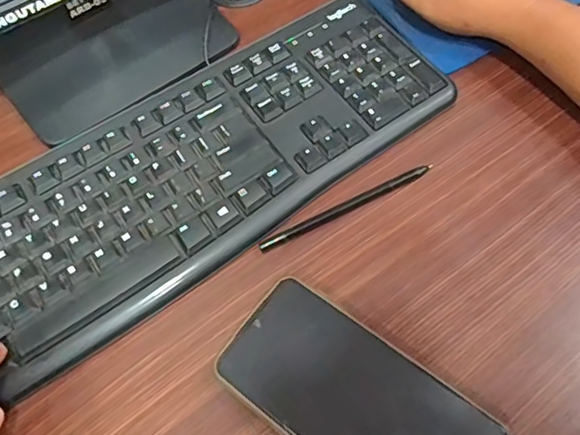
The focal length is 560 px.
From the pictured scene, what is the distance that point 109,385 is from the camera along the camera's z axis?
371 millimetres

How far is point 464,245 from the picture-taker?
1.268 feet

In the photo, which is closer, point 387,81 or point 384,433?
point 384,433

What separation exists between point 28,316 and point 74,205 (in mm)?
78

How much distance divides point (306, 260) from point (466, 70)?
224 mm

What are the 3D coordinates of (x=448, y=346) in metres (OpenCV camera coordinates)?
(0.101, 0.080, 0.360)

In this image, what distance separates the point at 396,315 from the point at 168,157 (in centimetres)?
19.8

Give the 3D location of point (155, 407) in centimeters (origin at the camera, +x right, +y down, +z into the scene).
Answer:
(-8.0, 11.2, 36.3)

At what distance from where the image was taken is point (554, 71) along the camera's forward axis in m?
0.411

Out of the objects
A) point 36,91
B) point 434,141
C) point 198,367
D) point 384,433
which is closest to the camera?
point 384,433

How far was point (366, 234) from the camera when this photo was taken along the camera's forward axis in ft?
1.306

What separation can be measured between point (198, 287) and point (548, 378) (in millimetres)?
228

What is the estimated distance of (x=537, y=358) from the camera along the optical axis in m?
0.349

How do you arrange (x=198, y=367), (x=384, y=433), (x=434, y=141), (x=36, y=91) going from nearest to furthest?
1. (x=384, y=433)
2. (x=198, y=367)
3. (x=434, y=141)
4. (x=36, y=91)

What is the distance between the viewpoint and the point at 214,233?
39.3 centimetres

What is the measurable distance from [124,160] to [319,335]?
19.2 centimetres

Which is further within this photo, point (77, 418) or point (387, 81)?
point (387, 81)

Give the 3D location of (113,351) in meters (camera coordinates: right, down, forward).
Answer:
(-0.110, 0.081, 0.377)

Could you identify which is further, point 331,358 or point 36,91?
point 36,91

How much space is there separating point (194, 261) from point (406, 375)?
0.506 ft

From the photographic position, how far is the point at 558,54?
15.80 inches

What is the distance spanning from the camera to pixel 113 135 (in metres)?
0.432

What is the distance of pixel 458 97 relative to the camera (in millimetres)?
454
